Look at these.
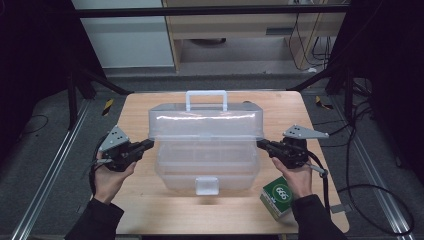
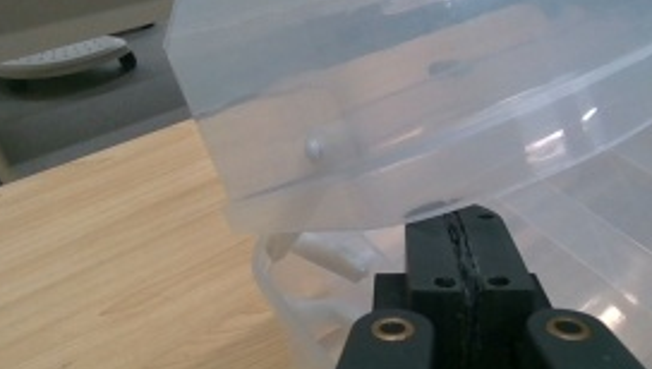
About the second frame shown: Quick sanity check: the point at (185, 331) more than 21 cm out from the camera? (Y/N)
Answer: Y
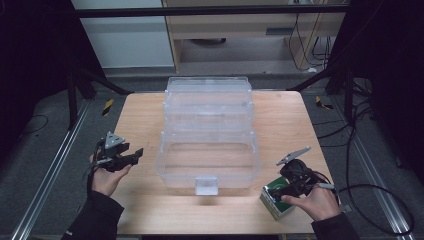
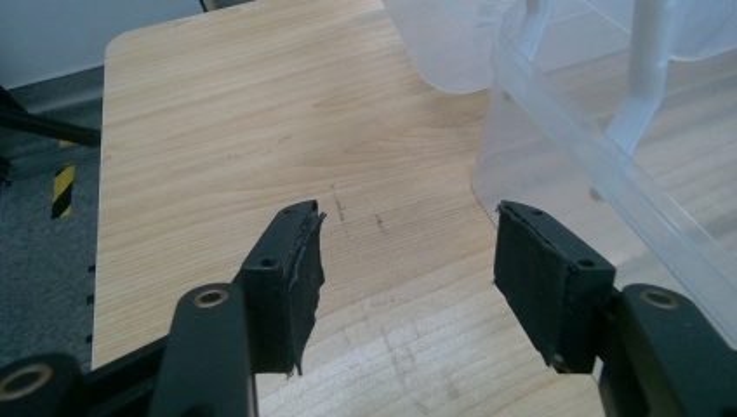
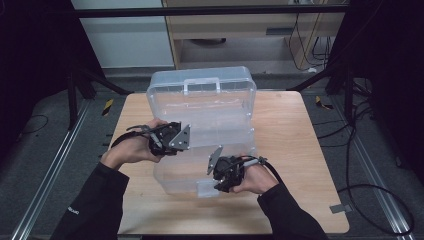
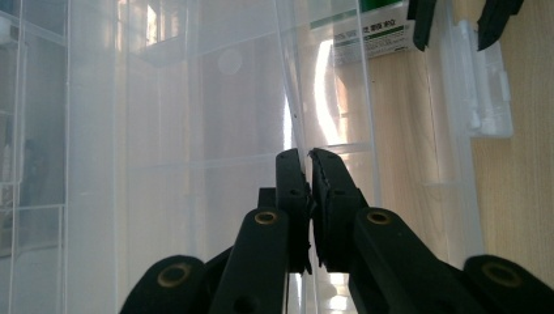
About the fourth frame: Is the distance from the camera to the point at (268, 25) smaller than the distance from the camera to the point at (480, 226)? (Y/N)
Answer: N
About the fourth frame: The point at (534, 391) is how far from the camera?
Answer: I'd estimate 17.8 cm.
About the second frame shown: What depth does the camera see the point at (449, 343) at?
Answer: Looks like 7.8 cm.
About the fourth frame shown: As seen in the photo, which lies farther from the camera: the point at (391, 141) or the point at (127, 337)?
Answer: The point at (391, 141) is the more distant one.
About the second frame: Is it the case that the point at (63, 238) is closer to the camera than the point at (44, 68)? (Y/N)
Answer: Y
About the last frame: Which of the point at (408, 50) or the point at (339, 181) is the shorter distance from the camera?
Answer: The point at (339, 181) sits closer.
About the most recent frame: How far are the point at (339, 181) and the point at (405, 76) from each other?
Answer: Straight line: 21.2 cm.
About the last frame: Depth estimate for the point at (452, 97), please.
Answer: The point at (452, 97) sits about 16.6 cm away.
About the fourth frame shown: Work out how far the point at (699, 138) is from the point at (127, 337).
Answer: Approximately 37.9 cm.
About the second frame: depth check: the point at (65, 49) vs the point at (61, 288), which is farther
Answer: The farther one is the point at (65, 49).
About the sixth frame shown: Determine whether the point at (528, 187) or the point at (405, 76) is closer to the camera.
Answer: The point at (528, 187) is closer to the camera.
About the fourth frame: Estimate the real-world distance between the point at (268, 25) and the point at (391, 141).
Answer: Roughly 19.5 cm in a straight line.
